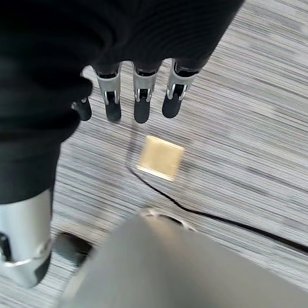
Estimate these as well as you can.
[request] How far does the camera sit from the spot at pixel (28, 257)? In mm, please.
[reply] About 63 mm
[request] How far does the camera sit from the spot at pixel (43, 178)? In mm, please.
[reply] About 57 mm
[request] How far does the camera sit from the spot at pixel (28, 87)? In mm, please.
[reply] About 42 mm
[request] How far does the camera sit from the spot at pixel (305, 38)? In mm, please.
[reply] About 695 mm
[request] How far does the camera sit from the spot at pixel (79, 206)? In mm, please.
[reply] About 523 mm
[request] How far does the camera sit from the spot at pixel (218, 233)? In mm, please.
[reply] About 582 mm
